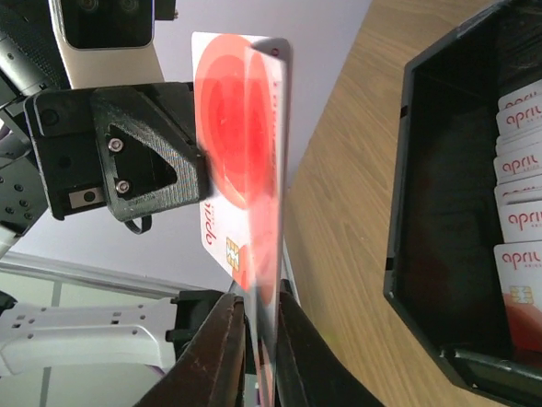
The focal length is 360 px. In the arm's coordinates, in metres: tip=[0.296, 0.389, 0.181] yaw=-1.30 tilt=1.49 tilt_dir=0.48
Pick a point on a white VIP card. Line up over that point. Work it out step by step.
White VIP card: pixel (523, 220)
Going straight down, the gripper lands: right of the image
Error right in the image ~ 0.008 m (as if seen from straight overhead; perspective puts the point's pixel left of the landing spot)
Error up in the image ~ 0.081 m
Image right, in the arm's axes = (cos(yaw), sin(yaw)) = (cos(-1.30), sin(-1.30)) = (0.267, -0.964)
Image up, in the arm's axes = (-sin(yaw), cos(yaw)) = (0.964, 0.267)
Move = error right * image right + error up * image up = 0.008 * (0.267, -0.964) + 0.081 * (0.964, 0.267) = (0.080, 0.014) m
Target = tip + move = (0.296, 0.389) + (0.080, 0.014) = (0.376, 0.403) m
Distance to move = sqrt(0.080**2 + 0.014**2) = 0.081 m
Lined up to begin with (within 0.02 m)? 0.081 >= 0.02, so no
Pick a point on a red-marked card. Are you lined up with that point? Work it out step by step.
Red-marked card: pixel (228, 98)
Going straight down, the gripper lands: right of the image
Error right in the image ~ 0.035 m (as if seen from straight overhead; perspective puts the point's pixel left of the landing spot)
Error up in the image ~ 0.043 m
Image right, in the arm's axes = (cos(yaw), sin(yaw)) = (cos(-1.30), sin(-1.30)) = (0.267, -0.964)
Image up, in the arm's axes = (-sin(yaw), cos(yaw)) = (0.964, 0.267)
Move = error right * image right + error up * image up = 0.035 * (0.267, -0.964) + 0.043 * (0.964, 0.267) = (0.051, -0.022) m
Target = tip + move = (0.296, 0.389) + (0.051, -0.022) = (0.347, 0.367) m
Distance to move = sqrt(0.051**2 + (-0.022)**2) = 0.056 m
Lined up (within 0.02 m)? 0.056 >= 0.02, so no
